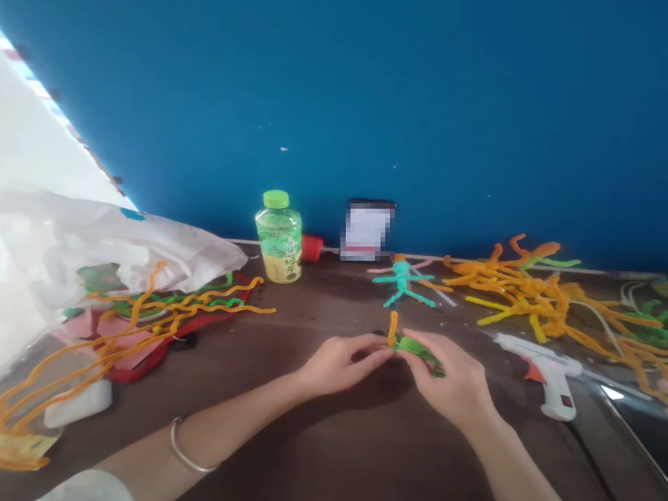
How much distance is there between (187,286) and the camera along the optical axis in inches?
15.13

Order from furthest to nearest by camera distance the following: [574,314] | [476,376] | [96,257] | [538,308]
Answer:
[574,314] → [538,308] → [96,257] → [476,376]

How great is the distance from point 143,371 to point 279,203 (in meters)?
0.33

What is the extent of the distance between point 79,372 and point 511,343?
1.868ft

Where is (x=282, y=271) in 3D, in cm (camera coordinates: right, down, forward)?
(-8.5, 4.6, 40.3)

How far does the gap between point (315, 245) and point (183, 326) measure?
26.9 cm

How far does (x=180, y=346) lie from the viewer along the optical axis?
1.063 ft

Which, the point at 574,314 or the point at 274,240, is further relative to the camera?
the point at 574,314

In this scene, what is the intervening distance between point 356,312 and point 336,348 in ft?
0.43

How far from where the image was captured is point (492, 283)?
1.359 ft

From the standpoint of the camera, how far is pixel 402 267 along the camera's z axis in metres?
0.47

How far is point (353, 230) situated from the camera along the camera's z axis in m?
0.49

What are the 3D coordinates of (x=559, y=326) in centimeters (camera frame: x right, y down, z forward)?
(34.8, 15.6, 39.6)

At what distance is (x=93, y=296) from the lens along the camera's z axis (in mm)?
325

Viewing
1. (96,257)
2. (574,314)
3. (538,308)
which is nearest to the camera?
(96,257)

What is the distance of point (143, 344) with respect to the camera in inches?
12.44

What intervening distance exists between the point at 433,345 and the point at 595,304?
0.40 meters

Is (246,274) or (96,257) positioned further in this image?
(246,274)

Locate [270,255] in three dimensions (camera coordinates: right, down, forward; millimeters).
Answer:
(-95, 10, 368)

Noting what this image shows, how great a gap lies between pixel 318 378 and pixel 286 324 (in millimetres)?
139

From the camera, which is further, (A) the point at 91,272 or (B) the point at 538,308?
(B) the point at 538,308

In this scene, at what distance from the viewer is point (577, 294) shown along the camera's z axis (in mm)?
474

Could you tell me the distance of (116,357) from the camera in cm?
30.0
